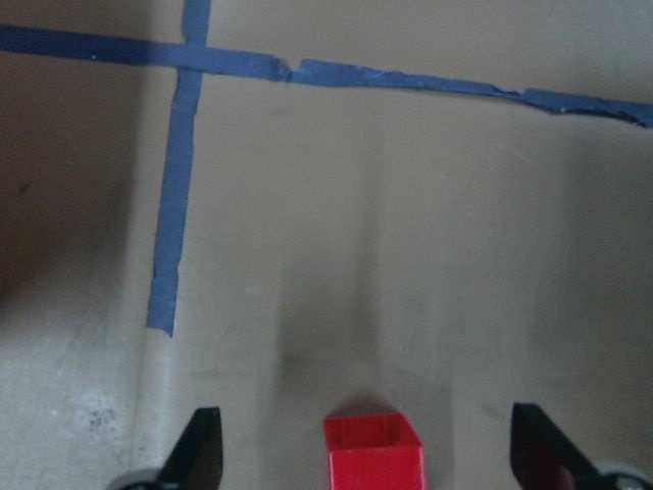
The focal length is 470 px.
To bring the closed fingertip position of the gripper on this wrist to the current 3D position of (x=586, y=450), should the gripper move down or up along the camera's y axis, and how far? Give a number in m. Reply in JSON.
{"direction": "down", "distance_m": 0.024}

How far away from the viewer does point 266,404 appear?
18.1 centimetres

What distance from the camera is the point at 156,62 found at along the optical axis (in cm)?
17.9

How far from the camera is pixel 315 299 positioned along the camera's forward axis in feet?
0.597

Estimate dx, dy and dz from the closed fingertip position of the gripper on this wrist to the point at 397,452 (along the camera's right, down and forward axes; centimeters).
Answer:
(1.0, 0.9, -0.8)

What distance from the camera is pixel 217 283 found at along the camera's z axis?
7.08 inches

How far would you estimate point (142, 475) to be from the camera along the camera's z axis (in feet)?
0.578

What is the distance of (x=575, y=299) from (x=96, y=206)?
0.188 meters

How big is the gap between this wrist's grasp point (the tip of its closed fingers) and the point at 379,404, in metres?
0.024

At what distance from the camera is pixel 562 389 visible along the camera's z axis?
0.614 ft

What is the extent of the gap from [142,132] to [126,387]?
3.78 inches

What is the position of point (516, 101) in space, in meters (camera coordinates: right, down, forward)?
(0.074, -0.057, 0.187)

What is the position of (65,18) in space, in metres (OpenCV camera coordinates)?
(-0.099, -0.085, 0.177)

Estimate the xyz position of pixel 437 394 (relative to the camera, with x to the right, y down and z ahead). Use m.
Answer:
(0.042, 0.058, 0.184)

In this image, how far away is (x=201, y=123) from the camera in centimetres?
18.0

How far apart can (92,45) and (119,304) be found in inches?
3.85

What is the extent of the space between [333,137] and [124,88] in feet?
0.264

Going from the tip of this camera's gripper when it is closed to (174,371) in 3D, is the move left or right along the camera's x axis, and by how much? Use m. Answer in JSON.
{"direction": "left", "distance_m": 0.070}

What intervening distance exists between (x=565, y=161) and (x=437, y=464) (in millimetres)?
129

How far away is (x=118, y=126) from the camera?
0.178 metres

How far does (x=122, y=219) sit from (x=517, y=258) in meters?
0.152

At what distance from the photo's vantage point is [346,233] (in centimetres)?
18.3
